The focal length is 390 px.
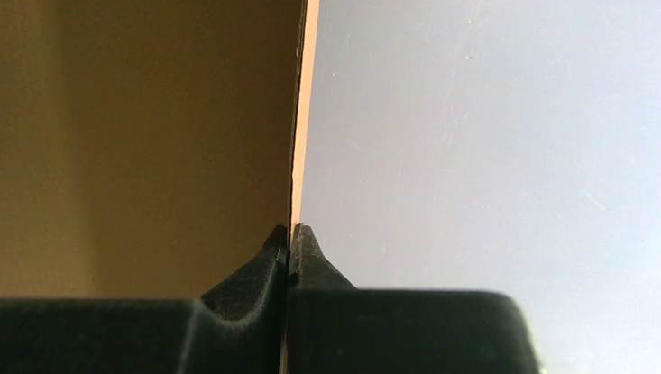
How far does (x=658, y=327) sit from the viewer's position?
1.846 ft

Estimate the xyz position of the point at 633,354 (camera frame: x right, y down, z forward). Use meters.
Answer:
(0.434, 0.240, 0.578)

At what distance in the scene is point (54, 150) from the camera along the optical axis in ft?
0.551

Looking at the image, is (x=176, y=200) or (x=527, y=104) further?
(x=527, y=104)

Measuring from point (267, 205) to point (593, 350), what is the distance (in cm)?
62.7

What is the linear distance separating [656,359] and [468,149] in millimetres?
411

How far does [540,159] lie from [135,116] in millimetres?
497

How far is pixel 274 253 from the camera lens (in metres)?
0.108

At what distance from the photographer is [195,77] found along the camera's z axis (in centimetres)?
15.7

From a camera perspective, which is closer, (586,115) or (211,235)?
(211,235)

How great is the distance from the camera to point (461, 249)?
565 mm

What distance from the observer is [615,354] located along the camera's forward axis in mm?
582

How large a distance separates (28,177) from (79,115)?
42 millimetres

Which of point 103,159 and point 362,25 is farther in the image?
point 362,25

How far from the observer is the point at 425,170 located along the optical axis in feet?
1.760

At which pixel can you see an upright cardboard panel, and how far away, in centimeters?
(108, 119), 16.3 centimeters

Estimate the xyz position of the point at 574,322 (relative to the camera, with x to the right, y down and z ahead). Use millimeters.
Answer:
(352, 195, 577)

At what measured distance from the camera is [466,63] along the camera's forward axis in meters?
0.486
